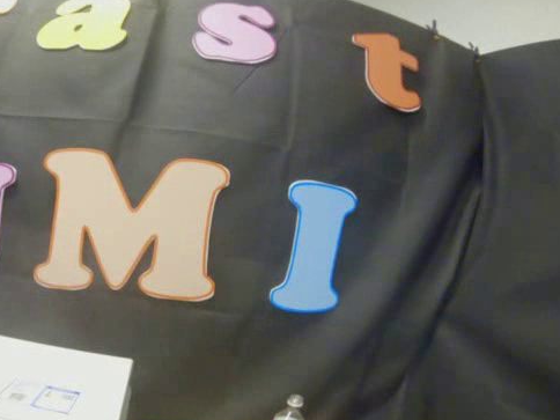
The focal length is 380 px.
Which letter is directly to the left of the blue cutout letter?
The tan letter M
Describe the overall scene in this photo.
Colorful cutout letters are attached to a dark, creased sheet hung up like a backdrop. Part of a white box and the top of a clear object show along the bottom edge, and a pale wall is visible at the top right.
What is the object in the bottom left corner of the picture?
A white box with labels
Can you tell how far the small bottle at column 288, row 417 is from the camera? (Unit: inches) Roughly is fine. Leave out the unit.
25
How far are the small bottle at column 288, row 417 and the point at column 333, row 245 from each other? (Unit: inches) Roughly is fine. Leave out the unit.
17
